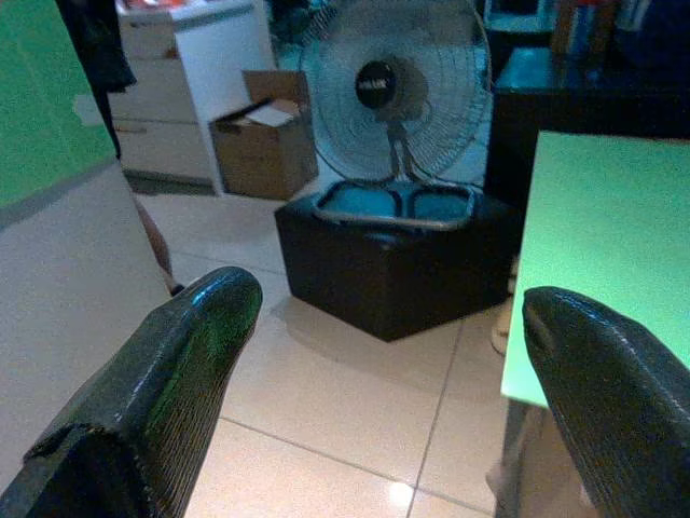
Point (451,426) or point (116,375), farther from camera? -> point (451,426)
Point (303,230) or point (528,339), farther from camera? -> point (303,230)
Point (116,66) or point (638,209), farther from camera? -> point (116,66)
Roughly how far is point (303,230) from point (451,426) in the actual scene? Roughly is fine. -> 22 inches
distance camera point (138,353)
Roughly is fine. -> 3 inches
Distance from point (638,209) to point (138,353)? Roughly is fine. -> 25 inches
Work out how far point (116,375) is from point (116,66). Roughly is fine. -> 38 inches
